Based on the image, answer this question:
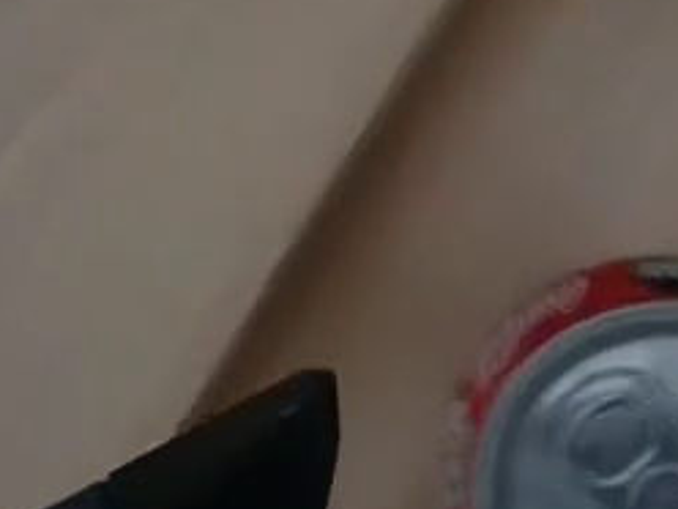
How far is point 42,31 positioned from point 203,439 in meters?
0.156

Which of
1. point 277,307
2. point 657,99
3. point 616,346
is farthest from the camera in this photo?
point 277,307

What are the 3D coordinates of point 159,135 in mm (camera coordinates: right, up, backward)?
(-39, 27, -211)

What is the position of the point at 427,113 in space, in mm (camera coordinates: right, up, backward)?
(25, 38, -241)

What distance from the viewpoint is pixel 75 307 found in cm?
21.6

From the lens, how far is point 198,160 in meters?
0.209

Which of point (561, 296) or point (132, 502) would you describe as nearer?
point (132, 502)

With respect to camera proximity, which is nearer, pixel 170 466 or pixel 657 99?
pixel 170 466

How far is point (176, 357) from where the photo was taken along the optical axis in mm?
210

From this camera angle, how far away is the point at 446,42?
0.239 meters

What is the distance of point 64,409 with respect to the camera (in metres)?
0.216

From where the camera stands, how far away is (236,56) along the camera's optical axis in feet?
0.680

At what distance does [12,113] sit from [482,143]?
0.112 metres

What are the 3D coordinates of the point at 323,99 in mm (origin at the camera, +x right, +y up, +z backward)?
(-3, 34, -202)

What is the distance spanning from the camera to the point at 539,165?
23.3cm

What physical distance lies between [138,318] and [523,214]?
9.9 centimetres

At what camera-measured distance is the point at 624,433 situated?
114mm

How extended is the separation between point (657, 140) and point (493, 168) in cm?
4.5

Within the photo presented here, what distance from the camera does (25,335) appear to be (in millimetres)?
219

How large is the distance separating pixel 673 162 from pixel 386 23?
86 mm

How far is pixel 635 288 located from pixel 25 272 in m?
0.149

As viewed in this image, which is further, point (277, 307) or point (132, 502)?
point (277, 307)

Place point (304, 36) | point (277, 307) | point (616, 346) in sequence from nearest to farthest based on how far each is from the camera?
1. point (616, 346)
2. point (304, 36)
3. point (277, 307)
